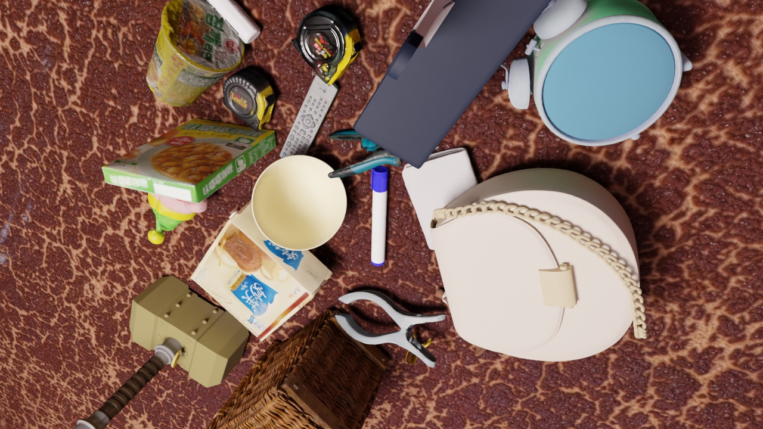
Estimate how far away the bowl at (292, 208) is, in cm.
70.8
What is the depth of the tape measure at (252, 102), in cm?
68.3
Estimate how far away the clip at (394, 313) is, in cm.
76.8
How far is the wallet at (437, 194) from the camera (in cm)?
65.3
